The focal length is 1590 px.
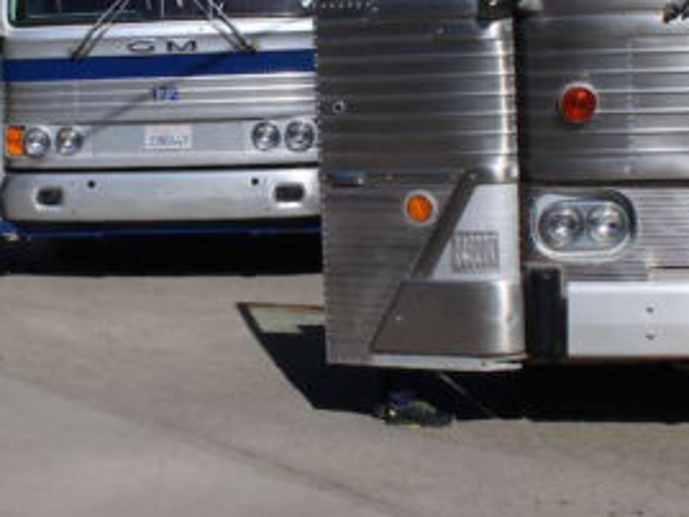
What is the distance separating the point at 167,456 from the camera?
6.21m

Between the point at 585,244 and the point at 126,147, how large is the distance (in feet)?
15.5

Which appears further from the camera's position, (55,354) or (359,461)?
(55,354)

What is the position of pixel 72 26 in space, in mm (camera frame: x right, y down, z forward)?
(-1749, -1491, 10102)

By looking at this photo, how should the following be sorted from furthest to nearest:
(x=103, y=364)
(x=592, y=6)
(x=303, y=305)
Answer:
(x=303, y=305) > (x=103, y=364) > (x=592, y=6)

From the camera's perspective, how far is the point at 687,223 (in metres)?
5.92

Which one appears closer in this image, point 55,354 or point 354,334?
point 354,334

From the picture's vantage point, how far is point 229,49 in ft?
32.8

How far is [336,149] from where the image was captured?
20.2 ft

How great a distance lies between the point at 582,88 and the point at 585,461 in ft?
4.57

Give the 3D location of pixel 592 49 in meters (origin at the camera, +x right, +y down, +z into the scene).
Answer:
(0.90, -0.76, 5.83)

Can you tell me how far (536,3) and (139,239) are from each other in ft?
25.4

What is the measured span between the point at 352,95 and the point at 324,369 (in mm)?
2103

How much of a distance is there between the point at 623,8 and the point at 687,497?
1.74 metres

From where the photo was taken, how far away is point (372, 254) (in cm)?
619

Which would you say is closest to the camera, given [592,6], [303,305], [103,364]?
[592,6]

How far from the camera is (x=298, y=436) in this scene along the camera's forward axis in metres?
6.51

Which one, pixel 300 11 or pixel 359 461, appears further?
pixel 300 11

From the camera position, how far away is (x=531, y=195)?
602 centimetres

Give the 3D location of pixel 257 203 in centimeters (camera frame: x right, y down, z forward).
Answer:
(-55, -35, 1012)

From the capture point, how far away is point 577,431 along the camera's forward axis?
258 inches

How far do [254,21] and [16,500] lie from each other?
16.6 ft

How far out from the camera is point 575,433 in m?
6.50
